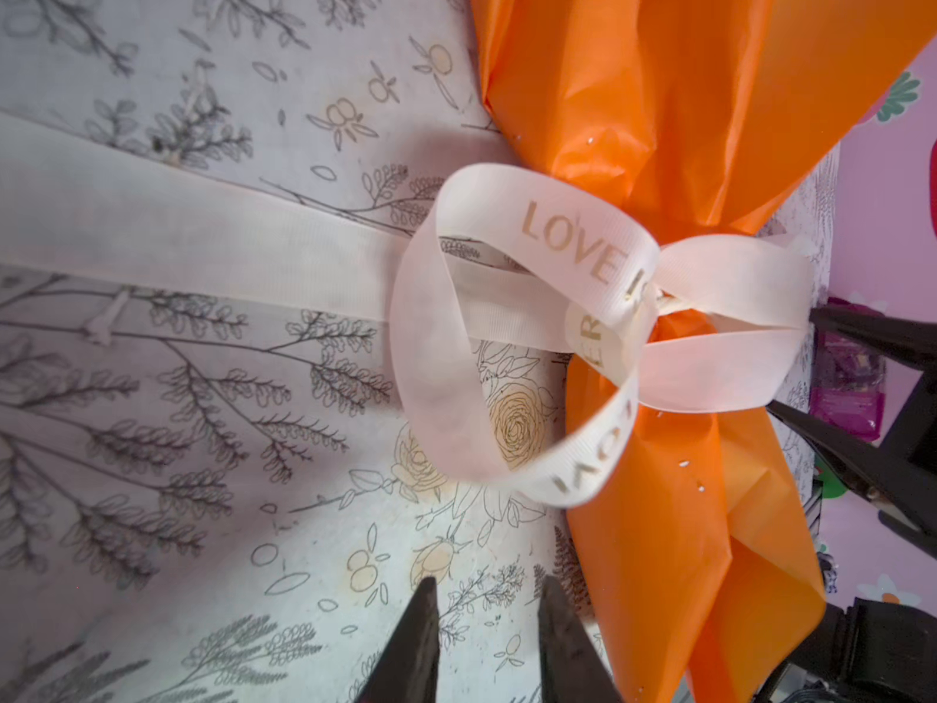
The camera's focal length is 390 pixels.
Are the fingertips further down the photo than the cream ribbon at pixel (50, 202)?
Yes.
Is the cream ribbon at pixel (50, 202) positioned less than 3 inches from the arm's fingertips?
No.
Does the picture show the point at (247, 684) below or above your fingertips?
Below.
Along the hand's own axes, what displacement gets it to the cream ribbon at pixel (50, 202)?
Left: 3.3 inches, then up: 3.2 inches, then forward: 0.9 inches.
